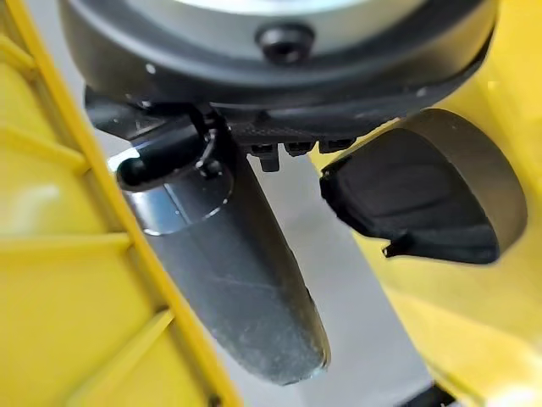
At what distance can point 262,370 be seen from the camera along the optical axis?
0.080 meters

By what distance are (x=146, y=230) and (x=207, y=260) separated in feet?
0.052

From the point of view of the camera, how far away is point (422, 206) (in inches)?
10.00

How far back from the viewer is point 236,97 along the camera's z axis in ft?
0.175

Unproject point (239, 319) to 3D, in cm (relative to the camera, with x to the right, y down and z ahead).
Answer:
(-0.9, 3.0, 7.1)

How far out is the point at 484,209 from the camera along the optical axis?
17.1cm

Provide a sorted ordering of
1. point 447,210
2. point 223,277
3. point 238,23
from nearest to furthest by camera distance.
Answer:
point 238,23
point 223,277
point 447,210

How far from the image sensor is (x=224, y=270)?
2.55 inches

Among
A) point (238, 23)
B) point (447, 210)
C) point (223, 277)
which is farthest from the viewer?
point (447, 210)

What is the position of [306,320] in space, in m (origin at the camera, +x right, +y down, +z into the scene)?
(0.011, 0.034, 0.079)

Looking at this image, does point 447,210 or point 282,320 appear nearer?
point 282,320

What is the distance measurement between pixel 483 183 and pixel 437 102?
0.151m

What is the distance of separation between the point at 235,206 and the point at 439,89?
0.052 m

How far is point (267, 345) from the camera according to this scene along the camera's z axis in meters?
0.077

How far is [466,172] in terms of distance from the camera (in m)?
0.169

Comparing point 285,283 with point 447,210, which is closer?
point 285,283

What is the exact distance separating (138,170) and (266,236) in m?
0.035

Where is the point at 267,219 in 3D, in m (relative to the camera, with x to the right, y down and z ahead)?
(-0.001, 0.002, 0.069)

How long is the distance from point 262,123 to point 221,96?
13 mm

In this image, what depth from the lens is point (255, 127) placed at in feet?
0.213

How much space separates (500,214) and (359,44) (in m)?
0.194

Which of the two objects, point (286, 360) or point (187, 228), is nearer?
point (187, 228)

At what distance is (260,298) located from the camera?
70 mm
